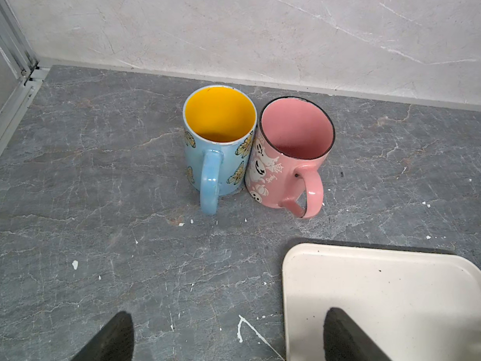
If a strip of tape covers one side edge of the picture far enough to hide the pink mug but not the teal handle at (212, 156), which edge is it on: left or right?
right
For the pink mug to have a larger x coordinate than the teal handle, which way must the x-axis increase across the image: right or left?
right
